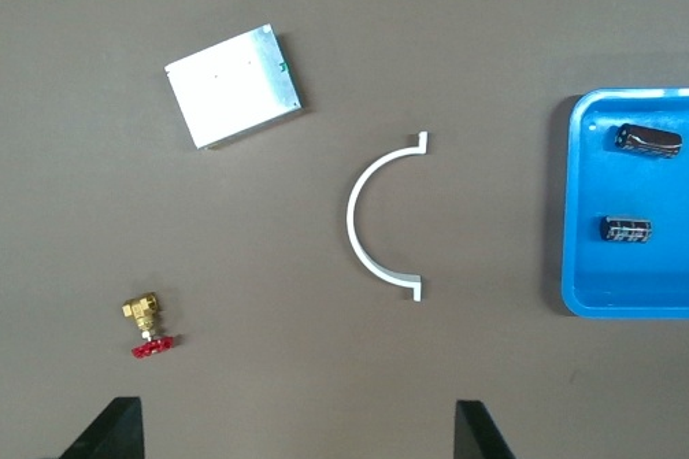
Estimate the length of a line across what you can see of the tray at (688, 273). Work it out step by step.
Real span: about 26.1 cm
Edge pixels: (663, 89), (663, 317)
Span in pixels = 317 - 89 = 228 px
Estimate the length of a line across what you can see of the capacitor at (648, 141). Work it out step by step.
Real span: about 6.9 cm
Edge pixels: (617, 135), (679, 147)
Span in pixels = sqrt((679 - 617)^2 + (147 - 135)^2) = 63 px
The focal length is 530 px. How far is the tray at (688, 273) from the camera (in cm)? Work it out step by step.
Distance = focal length * real span / span in pixels = 530 * 26.1 / 228 = 60.7 cm
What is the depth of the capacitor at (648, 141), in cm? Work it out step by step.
Distance = focal length * real span / span in pixels = 530 * 6.9 / 63 = 58.0 cm
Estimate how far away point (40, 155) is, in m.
0.660
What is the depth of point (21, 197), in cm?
66.9
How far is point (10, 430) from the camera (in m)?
0.716
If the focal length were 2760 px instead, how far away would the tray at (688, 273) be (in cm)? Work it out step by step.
Distance = focal length * real span / span in pixels = 2760 * 26.1 / 228 = 315.9 cm
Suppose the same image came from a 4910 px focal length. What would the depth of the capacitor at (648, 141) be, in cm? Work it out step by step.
Distance = focal length * real span / span in pixels = 4910 * 6.9 / 63 = 537.8 cm
